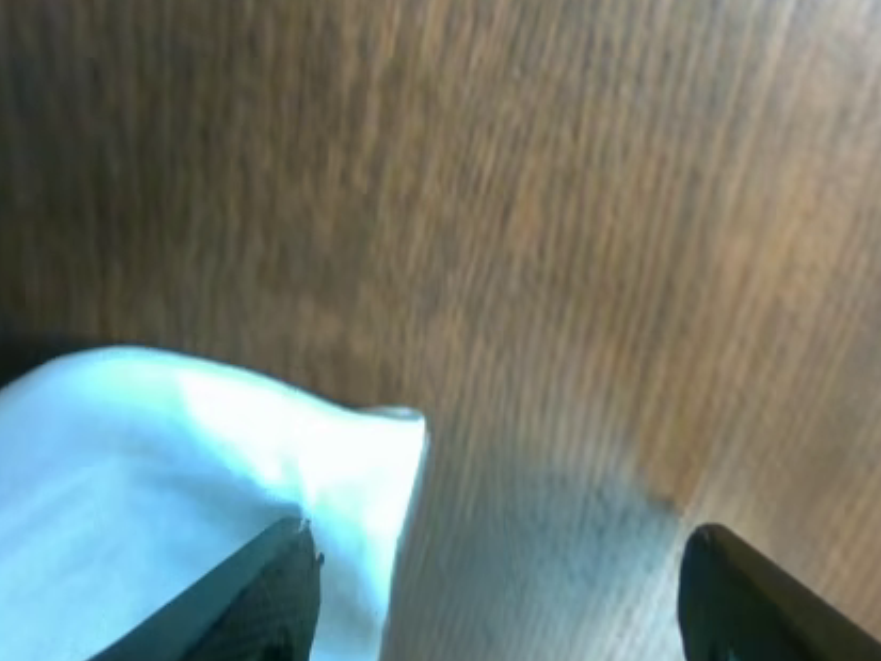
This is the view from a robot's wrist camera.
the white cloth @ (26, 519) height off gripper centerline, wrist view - Up: 0.2 in.
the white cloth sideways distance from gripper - Left: 2.5 in.
